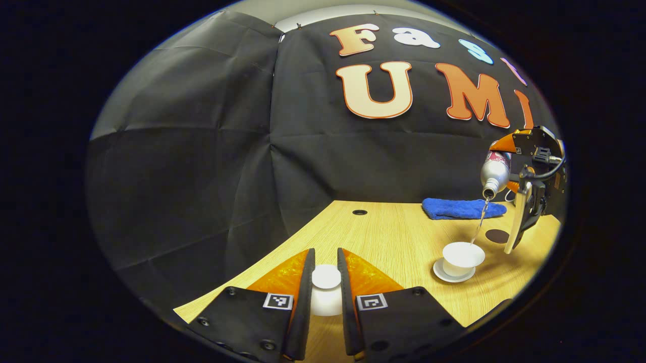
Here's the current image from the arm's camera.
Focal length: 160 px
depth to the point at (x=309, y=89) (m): 0.61
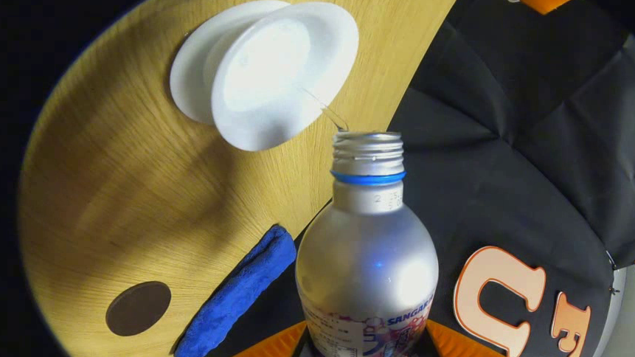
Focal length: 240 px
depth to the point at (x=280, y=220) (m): 0.30
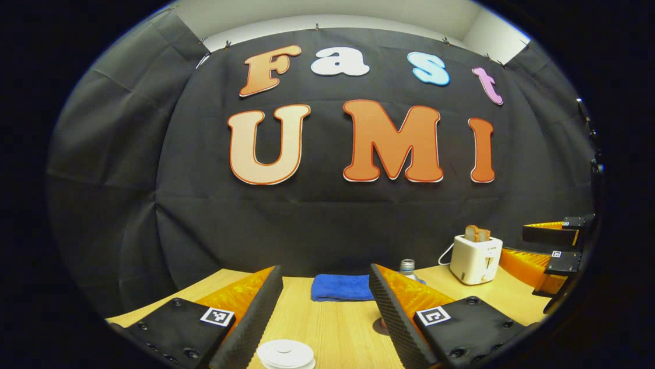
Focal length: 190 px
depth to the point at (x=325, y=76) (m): 0.61
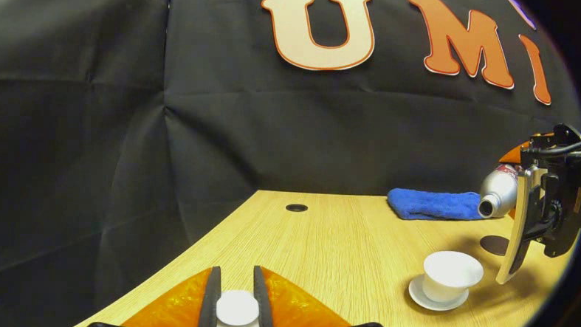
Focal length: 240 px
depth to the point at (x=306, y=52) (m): 0.60
